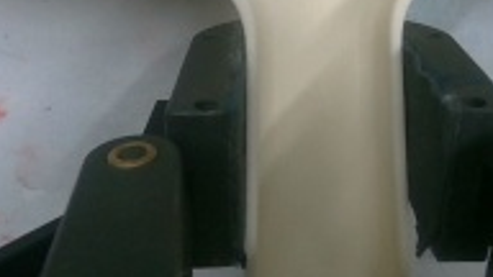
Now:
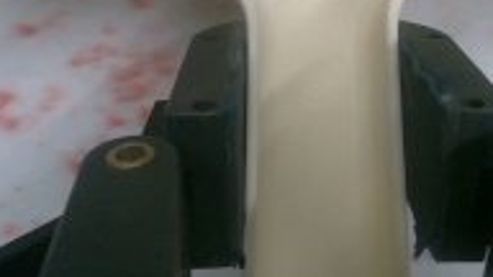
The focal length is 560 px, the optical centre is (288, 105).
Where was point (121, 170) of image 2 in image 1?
on the gripper
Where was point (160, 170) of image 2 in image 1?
on the gripper
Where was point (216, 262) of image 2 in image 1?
on the gripper
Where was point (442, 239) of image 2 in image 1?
on the gripper
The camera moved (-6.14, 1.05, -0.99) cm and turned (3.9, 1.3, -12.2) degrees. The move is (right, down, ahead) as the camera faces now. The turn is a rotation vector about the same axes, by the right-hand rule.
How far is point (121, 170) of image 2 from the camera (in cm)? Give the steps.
Match in image 1: it moves with the camera, so can't triangulate
Depth: about 6.0 cm
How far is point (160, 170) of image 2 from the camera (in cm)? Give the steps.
Match in image 1: it moves with the camera, so can't triangulate
Depth: about 6.0 cm
